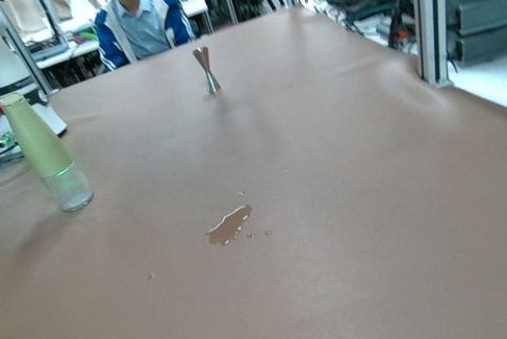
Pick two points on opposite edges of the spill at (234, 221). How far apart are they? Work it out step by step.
Actual size ≈ 8.5 cm
Opposite edges: (212, 243), (250, 207)
Size in pixels = √((250 − 212)² + (243 − 207)²) = 52 px
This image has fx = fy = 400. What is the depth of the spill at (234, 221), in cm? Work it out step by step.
Distance from the camera = focal length × actual size / size in pixels = 400 × 8.5 / 52 = 65.4 cm
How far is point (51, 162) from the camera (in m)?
0.75
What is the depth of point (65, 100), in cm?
161.5
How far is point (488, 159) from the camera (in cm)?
56.5
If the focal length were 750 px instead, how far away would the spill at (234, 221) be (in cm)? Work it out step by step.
Distance from the camera = focal length × actual size / size in pixels = 750 × 8.5 / 52 = 122.6 cm
